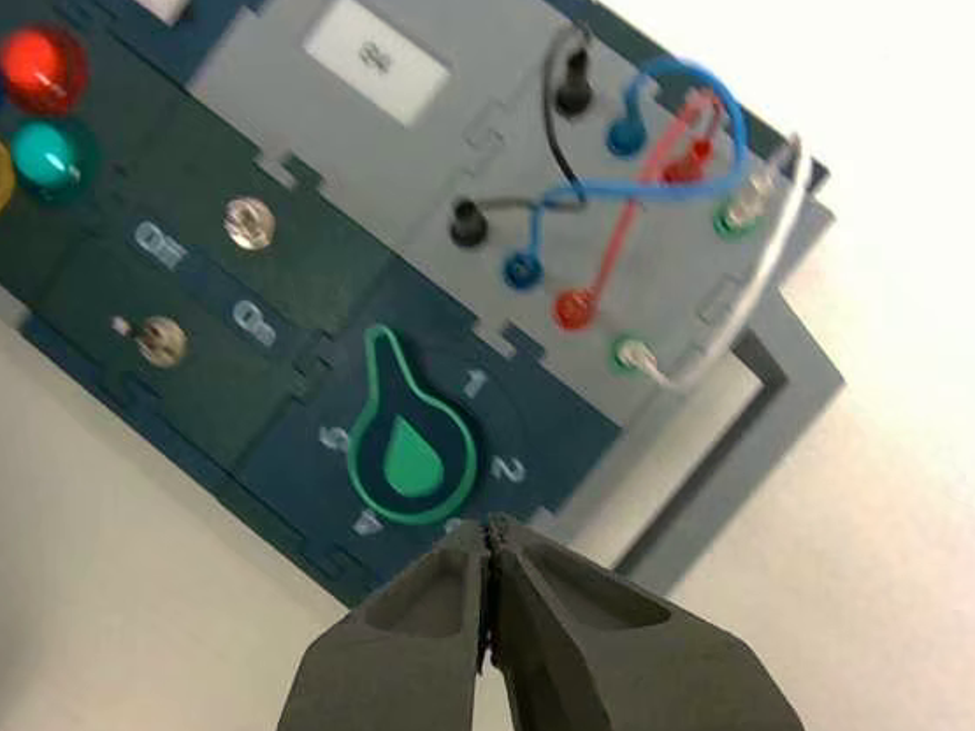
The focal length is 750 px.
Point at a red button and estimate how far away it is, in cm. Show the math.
Pixel: (44, 69)
Endpoints: (2, 71), (86, 71)
Apparent size = 86 - 2 = 84 px
Actual size ≈ 2.8 cm
Depth = focal length · actual size / apparent size = 750 · 2.8 / 84 = 25.0 cm
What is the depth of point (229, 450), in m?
0.269
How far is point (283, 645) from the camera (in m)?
0.359
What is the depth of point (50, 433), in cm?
37.1
